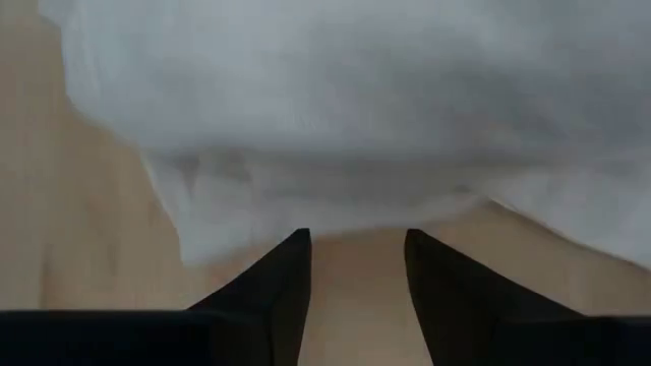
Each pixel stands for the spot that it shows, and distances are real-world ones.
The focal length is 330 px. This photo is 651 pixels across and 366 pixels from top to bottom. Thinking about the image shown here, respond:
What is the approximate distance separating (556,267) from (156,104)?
0.19 m

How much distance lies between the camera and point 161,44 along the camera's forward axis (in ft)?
0.51

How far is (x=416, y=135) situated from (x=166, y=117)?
0.12m

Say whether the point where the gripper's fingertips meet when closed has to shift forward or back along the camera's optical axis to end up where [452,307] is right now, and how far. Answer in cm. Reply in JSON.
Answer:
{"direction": "back", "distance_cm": 3.7}

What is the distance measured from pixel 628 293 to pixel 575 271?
0.059ft

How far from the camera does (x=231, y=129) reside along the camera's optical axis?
14.9 cm

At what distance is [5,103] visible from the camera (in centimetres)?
18.4

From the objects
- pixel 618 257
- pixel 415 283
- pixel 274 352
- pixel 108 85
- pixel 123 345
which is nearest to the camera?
pixel 123 345

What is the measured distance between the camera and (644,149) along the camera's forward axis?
0.12 metres

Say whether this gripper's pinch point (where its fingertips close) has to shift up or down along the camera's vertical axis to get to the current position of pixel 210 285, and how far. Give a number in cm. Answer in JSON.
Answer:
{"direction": "down", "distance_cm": 2.8}

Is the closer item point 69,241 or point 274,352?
point 274,352

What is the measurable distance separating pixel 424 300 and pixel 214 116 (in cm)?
11.8

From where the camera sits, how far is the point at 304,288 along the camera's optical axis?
0.09 m

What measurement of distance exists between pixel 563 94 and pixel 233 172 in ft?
0.47

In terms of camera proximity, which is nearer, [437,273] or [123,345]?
[123,345]

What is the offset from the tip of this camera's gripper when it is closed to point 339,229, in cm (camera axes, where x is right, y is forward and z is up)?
(-0.4, 3.4, -0.1)

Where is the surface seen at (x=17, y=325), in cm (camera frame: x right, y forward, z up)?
(-3.3, 3.5, -1.5)

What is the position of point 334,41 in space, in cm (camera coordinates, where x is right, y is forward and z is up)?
(0.4, 14.2, 6.3)

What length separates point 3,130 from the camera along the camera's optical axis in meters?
0.18

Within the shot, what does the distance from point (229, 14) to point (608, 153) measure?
170mm

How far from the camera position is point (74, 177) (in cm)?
17.1

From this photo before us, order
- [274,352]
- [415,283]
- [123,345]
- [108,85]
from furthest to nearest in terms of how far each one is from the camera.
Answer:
[108,85] → [415,283] → [274,352] → [123,345]

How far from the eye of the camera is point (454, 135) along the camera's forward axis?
13.4 centimetres

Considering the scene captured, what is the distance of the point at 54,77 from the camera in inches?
7.02

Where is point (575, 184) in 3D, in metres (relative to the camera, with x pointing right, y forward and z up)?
(0.098, 0.128, 0.000)

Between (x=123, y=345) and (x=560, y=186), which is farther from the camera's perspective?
(x=560, y=186)

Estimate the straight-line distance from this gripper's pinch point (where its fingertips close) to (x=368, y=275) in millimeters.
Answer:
35
